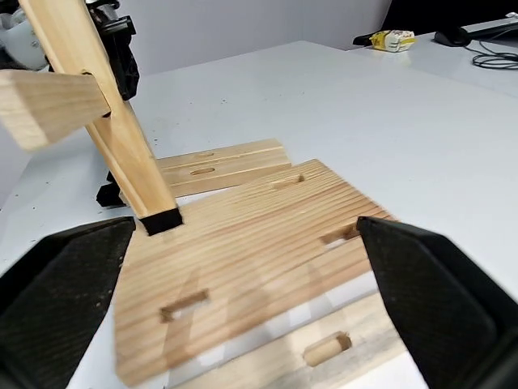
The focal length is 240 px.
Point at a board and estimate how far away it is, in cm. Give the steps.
Location: (260, 247)
Edges: (115, 318), (364, 195)
Size in pixels = √((364 - 115)² + (318 - 195)²) = 278 px
True size ≈ 22.7 cm
Depth = focal length × true size / size in pixels = 240 × 22.7 / 278 = 19.6 cm
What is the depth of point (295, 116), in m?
0.427
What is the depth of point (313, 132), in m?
0.378
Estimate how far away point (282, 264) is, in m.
0.188
